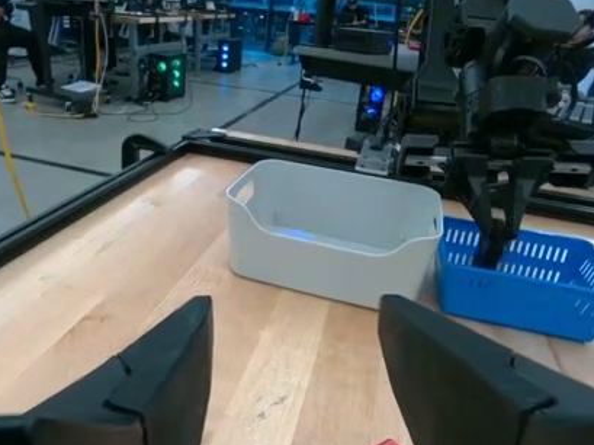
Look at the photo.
- Is the blue tray seen at [555, 291] located at the right of the gripper, in this picture?
A: No
B: Yes
- B
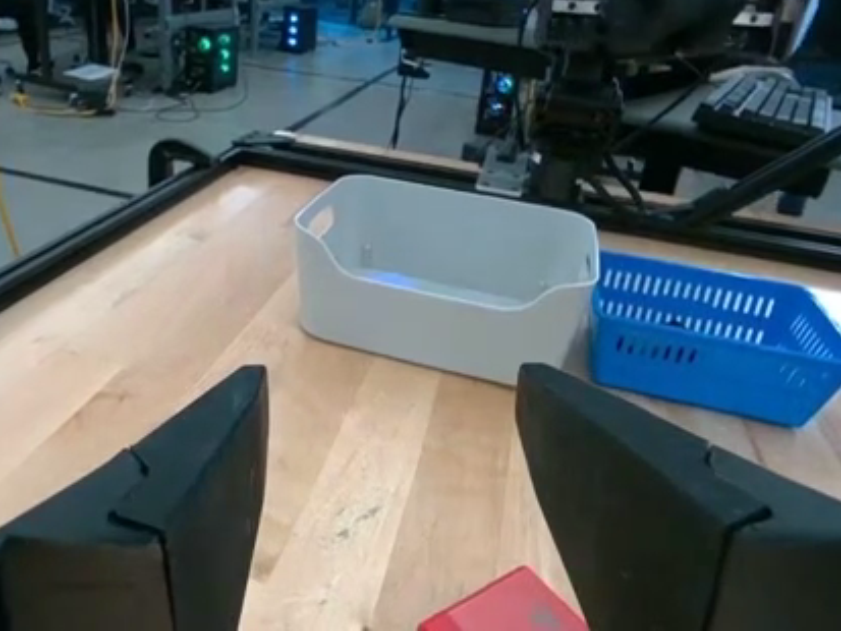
- Is the blue tray seen at [723, 342] located at the right of the gripper, in this picture?
A: No
B: Yes
- B
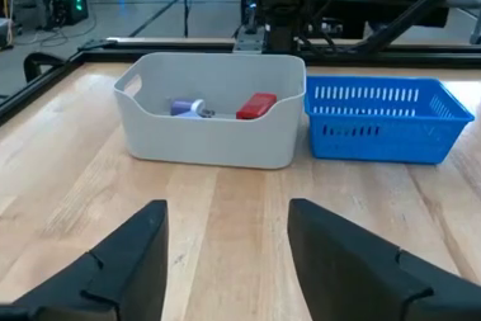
- Is the blue tray seen at [383, 118] located at the right of the gripper, in this picture?
A: Yes
B: No
- A
